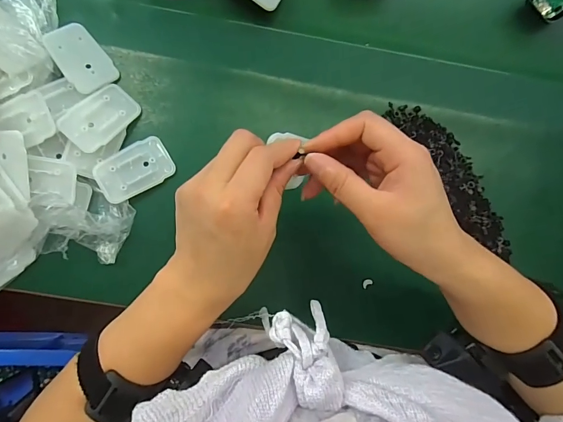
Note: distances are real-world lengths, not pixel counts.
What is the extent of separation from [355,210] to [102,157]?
9.44 inches

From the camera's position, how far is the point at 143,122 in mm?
336

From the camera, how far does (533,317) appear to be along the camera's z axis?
25.4 cm

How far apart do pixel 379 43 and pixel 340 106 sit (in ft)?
0.27

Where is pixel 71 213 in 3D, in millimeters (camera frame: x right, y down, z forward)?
(-190, 2, 312)

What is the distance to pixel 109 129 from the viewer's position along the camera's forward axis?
0.32 meters

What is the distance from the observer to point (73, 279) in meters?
0.33

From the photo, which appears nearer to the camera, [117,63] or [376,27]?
[117,63]

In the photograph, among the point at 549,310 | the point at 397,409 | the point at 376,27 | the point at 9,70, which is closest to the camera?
the point at 397,409

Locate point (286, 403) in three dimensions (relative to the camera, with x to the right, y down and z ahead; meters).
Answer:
(0.002, 0.101, 0.199)

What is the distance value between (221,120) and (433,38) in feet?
0.82

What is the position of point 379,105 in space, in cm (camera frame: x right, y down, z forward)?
(10.1, -11.0, 36.5)

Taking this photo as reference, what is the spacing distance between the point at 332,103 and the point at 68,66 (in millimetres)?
259

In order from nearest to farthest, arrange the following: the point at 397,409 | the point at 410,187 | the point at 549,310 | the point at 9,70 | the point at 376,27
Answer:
the point at 397,409 < the point at 410,187 < the point at 549,310 < the point at 9,70 < the point at 376,27

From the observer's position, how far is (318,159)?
23.9 centimetres

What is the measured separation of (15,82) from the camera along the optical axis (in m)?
0.30

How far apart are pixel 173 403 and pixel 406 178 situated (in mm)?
186

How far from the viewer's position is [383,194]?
22.6 cm

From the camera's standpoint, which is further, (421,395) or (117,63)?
(117,63)

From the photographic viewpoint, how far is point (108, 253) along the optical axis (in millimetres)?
326

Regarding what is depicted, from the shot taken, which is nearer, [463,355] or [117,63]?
[463,355]

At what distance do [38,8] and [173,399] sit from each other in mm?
358

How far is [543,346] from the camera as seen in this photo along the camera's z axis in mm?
255
